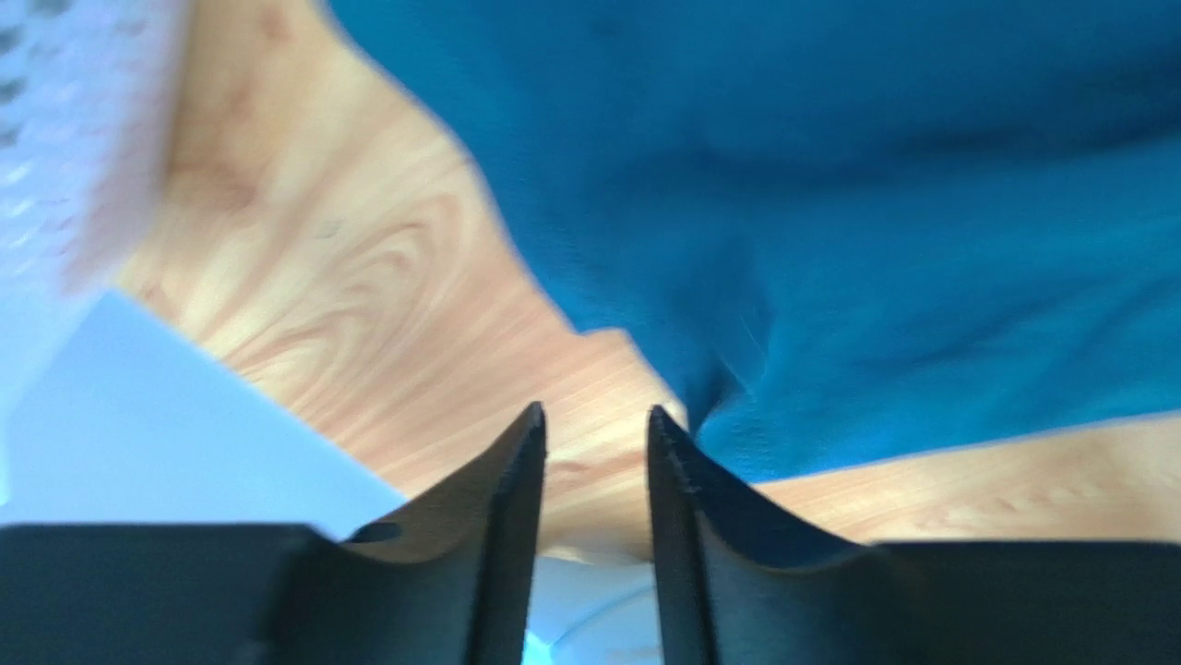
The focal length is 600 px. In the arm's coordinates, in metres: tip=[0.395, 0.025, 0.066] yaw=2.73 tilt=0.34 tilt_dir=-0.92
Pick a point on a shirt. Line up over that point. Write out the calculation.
Shirt: pixel (860, 208)
Spot straight below the gripper: (648, 291)
Offset right in the image: about 0.053 m
Offset up in the image: about 0.037 m
Image right, in the arm's axes = (cos(yaw), sin(yaw)) = (cos(2.73), sin(2.73)) = (-0.916, 0.400)
Image up, in the arm's axes = (-sin(yaw), cos(yaw)) = (-0.400, -0.916)
Move = offset right * image right + offset up * image up = 0.053 * (-0.916, 0.400) + 0.037 * (-0.400, -0.916) = (-0.063, -0.013) m
New position = tip + move = (0.395, 0.025) + (-0.063, -0.013) = (0.332, 0.012) m
Distance to move = sqrt((-0.063)^2 + (-0.013)^2) = 0.064 m
Lined up before the move (within 0.02 m)? 0.064 >= 0.02, so no
